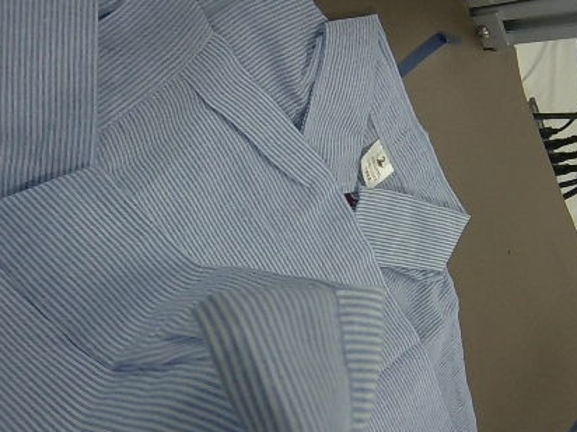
Could you estimate how far the point at (88, 167) is from the camera? Measure in cm.
31.6cm.
Please determine how far apart the point at (497, 125) and the point at (49, 250) are. Measure in cm.
34.5cm.
The point at (49, 250) and the point at (513, 112): which one is nearer to the camera?
The point at (49, 250).
Looking at this photo, what's the depth of the point at (425, 308)? Measure in cm.
47.3cm.
Pick the nearer of the point at (132, 158) and the point at (497, 125).
The point at (132, 158).
